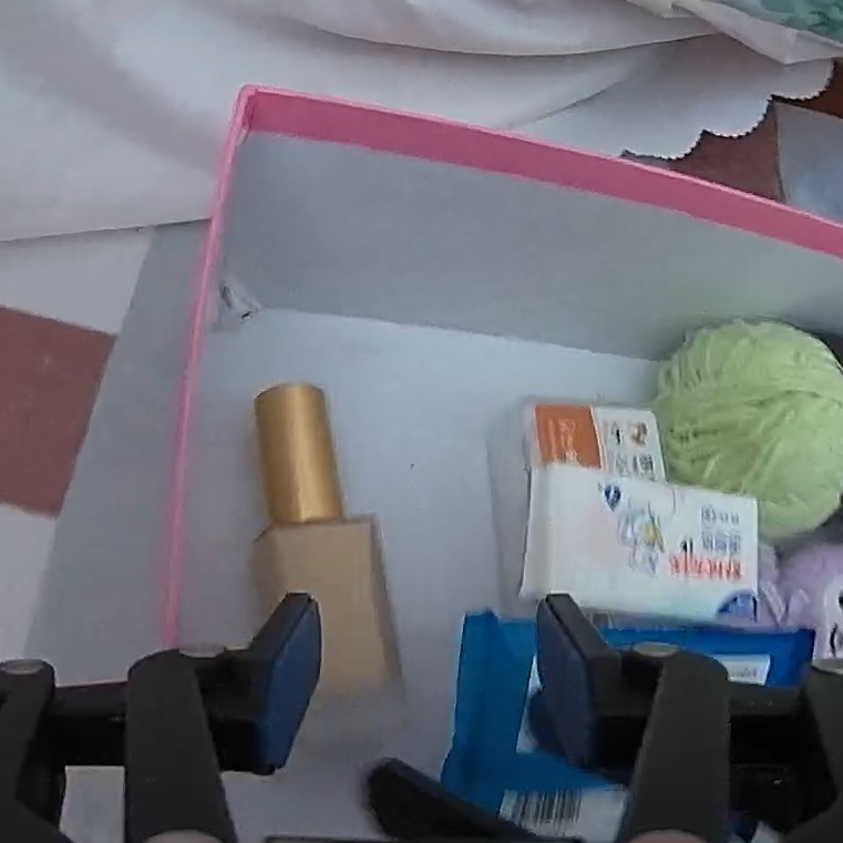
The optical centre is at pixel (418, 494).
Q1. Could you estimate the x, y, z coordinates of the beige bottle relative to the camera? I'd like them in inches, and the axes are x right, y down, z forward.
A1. [-1.1, 1.5, 9.1]

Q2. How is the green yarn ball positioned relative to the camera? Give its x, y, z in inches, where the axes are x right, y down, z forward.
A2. [4.4, -0.2, 10.2]

